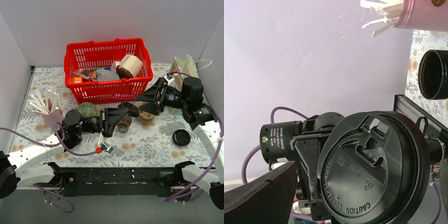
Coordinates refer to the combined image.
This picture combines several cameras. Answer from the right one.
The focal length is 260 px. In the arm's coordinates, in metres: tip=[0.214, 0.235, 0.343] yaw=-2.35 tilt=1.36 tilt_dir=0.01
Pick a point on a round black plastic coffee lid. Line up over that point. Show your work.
Round black plastic coffee lid: pixel (370, 169)
Where the gripper would land: (408, 163)
Gap right in the picture ~ -0.026 m
Gap up in the picture ~ -0.010 m
Picture right, in the arm's axes = (cos(yaw), sin(yaw)) = (cos(-2.35), sin(-2.35)) = (-0.703, -0.711)
Picture up, in the arm's axes = (-sin(yaw), cos(yaw)) = (0.711, -0.703)
Move = gap right * picture right + gap up * picture up = -0.026 * (-0.703, -0.711) + (-0.010) * (0.711, -0.703) = (0.011, 0.026) m
Target = tip + move = (0.214, 0.235) + (0.011, 0.026) = (0.225, 0.261) m
Length of the move = sqrt(0.011**2 + 0.026**2) = 0.028 m
Already lined up (within 0.02 m)? 0.028 >= 0.02, so no
